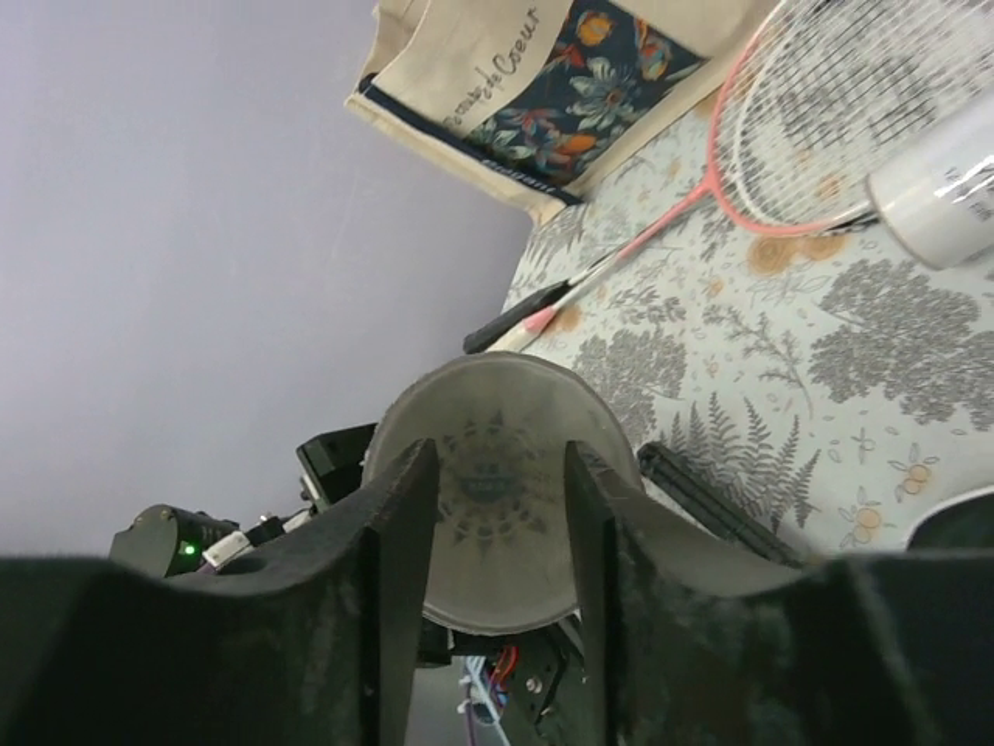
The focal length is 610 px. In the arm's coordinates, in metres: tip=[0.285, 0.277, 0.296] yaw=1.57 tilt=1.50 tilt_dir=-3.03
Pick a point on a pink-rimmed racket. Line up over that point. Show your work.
Pink-rimmed racket: at (836, 81)
Going straight down, the gripper lands at: (538, 469)
Error right in the picture ≈ 0.032 m
Error up in the picture ≈ 0.337 m
Picture right, in the arm's axes = (cos(yaw), sin(yaw)) = (cos(1.57), sin(1.57)) = (0.001, 1.000)
Picture up, in the arm's axes = (-sin(yaw), cos(yaw)) = (-1.000, 0.001)
Move = error right * picture right + error up * picture up = 0.032 * (0.001, 1.000) + 0.337 * (-1.000, 0.001) = (-0.337, 0.032) m
Goal = tip + move = (0.285, 0.277) + (-0.337, 0.032) = (-0.052, 0.309) m
Length of the move = sqrt((-0.337)^2 + 0.032^2) = 0.339 m
Lined up before moving (within 0.02 m)? 0.339 >= 0.02, so no
